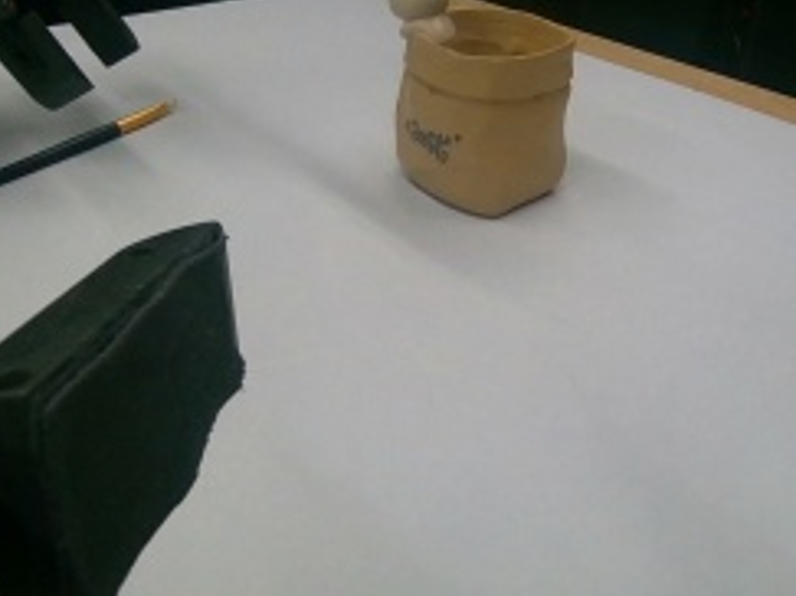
Input: Is the tan sack-shaped pot @ (486, 80) on the right-hand or left-hand side of the pencil @ (119, 129) in this picture?
Output: right
Input: Is the 0.035 m finger gap wide enough to fit the tan sack-shaped pot @ (486, 80)? (yes/no)
Output: no
